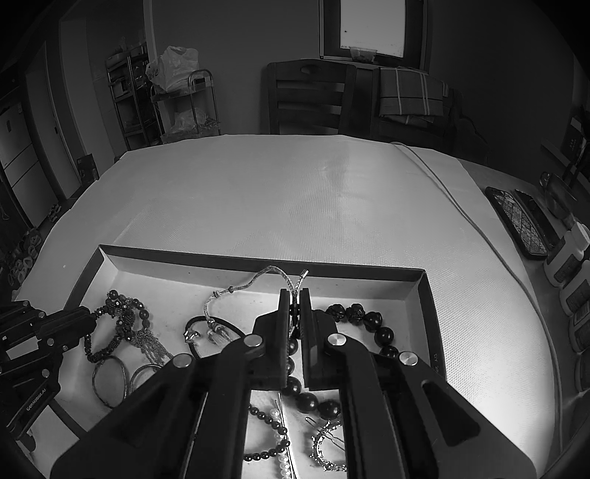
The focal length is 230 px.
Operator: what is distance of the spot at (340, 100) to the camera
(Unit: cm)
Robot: 84.2
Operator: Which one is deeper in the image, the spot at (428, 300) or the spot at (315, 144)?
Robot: spot at (315, 144)
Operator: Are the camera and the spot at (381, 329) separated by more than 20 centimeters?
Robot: Nope.
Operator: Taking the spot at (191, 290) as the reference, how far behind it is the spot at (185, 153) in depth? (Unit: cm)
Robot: 20.7
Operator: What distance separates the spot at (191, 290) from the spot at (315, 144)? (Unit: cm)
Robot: 32.1
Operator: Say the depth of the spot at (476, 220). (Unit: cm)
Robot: 23.4
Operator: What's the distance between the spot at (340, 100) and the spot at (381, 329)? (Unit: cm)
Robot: 99.0
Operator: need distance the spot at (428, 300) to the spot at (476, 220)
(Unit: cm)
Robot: 20.4
